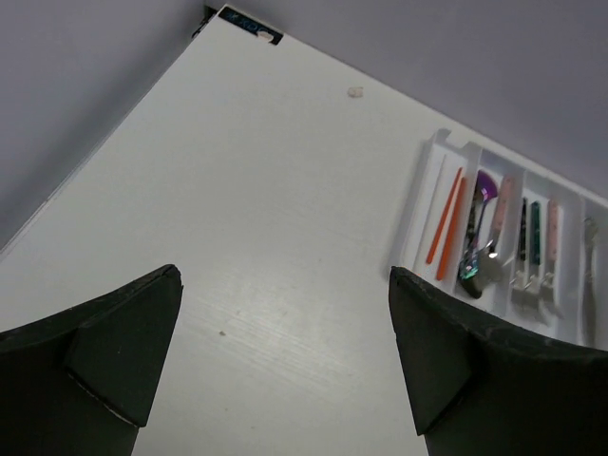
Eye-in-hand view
the point at 107,262 camera distance: 42.8 cm
depth to the point at 594,130: 57.0 cm
farther target (the point at 307,247, the iridescent purple spoon at 483,193): the iridescent purple spoon at 483,193
est. distance the point at 590,181 to the iridescent purple spoon at 483,193: 24.5 cm
